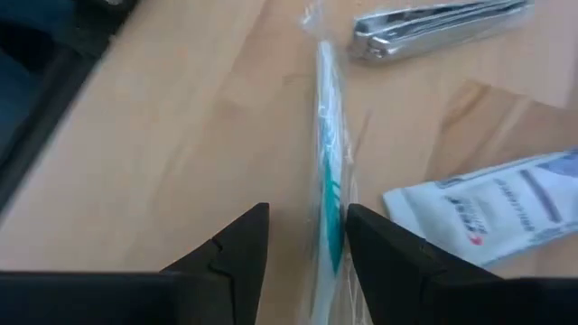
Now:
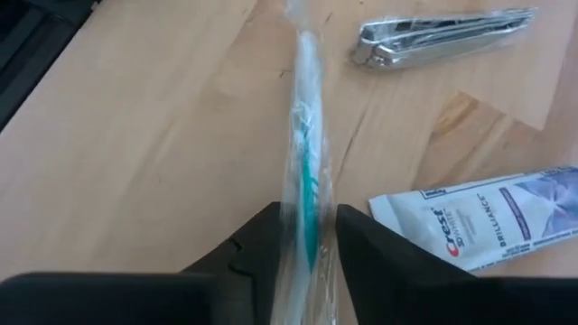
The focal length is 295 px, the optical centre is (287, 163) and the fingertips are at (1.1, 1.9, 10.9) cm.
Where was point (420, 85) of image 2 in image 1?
[424, 75]
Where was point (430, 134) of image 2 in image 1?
[441, 124]
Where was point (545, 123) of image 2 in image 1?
[565, 101]
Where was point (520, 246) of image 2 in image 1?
[550, 230]
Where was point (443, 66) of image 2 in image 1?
[446, 54]
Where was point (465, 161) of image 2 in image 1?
[481, 146]
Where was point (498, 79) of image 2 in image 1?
[508, 62]
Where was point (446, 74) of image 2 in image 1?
[451, 62]
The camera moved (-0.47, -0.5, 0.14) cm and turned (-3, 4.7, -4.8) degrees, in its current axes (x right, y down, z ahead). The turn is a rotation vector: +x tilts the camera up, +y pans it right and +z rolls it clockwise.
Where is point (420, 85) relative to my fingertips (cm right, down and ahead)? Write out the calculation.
In image 1: (424, 75)
Lens distortion: small
Corrected for the turn = (424, 75) rotated by (3, -4.7, 4.8) degrees = (405, 72)
Shift in x = 405 - 420 = -15 px
Pixels from centre = 405 - 287 = 118 px
Depth = (focal length × move right - pixels from centre × move ahead) / shift = (295 × (-0.47) - 118 × 0.14) / (-15) = (-138.65 - 16.52) / (-15) = -155.17 / (-15) = 10.3 cm
Right of the camera = (x - centre x) × depth / focal length = (420 - 287) × 10.3 / 295 = 4.6 cm
Down from the camera = (y - centre y) × depth / focal length = (85 - 163) × 10.3 / 295 = -2.7 cm
From the fingertips = (right, down, depth) - fingertips = (4.6, -2.7, 10.3) - (1.1, 1.9, 10.9) = (3.5, -4.6, -0.6) cm
Between the fingers? no
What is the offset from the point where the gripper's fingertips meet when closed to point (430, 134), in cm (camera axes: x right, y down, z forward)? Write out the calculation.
In image 1: (441, 124)
Lens distortion: small
Corrected for the turn = (441, 124) rotated by (3, -4.7, 4.8) degrees = (416, 122)
Shift in x = 416 - 430 = -14 px
Pixels from centre = 416 - 287 = 129 px
Depth = (focal length × move right - pixels from centre × move ahead) / shift = (295 × (-0.47) - 129 × 0.14) / (-14) = (-138.65 - 18.06) / (-14) = -156.71 / (-14) = 11.2 cm
Right of the camera = (x - centre x) × depth / focal length = (430 - 287) × 11.2 / 295 = 5.4 cm
Down from the camera = (y - centre y) × depth / focal length = (134 - 163) × 11.2 / 295 = -1.1 cm
From the fingertips = (right, down, depth) - fingertips = (5.4, -1.1, 11.2) - (1.1, 1.9, 10.9) = (4.3, -3.0, 0.3) cm
Between the fingers? no
